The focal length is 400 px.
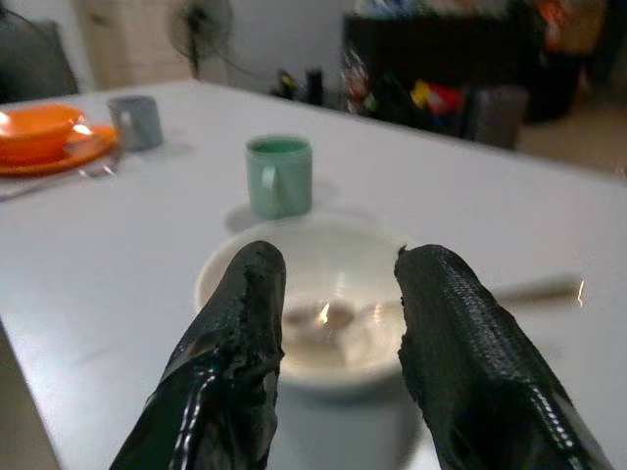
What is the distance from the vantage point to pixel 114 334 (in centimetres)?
30.5

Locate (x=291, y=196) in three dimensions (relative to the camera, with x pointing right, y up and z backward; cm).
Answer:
(-2.4, 3.7, -43.5)

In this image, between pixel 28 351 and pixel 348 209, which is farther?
pixel 348 209

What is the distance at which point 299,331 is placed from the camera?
284mm

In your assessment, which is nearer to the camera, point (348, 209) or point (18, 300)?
point (18, 300)

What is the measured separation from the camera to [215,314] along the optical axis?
0.218 feet

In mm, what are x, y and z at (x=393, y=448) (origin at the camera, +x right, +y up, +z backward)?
(45, -123, -223)

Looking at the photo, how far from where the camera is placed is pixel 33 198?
51.3 cm

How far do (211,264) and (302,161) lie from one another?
184 mm

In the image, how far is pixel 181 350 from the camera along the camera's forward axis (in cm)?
6.3

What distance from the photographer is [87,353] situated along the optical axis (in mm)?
290

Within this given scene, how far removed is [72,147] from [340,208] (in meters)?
0.454

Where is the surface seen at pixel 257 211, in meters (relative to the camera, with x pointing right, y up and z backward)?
(-0.063, 0.021, -0.448)

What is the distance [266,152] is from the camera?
45.5 cm

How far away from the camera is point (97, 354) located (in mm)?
289

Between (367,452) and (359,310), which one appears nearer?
(367,452)

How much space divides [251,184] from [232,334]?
1.263 ft

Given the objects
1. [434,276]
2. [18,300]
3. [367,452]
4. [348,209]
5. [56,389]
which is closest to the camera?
[434,276]

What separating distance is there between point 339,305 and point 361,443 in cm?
10.1

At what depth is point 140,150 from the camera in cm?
65.6

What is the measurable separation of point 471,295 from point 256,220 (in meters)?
0.384

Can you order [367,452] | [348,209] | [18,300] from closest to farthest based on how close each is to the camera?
[367,452], [18,300], [348,209]
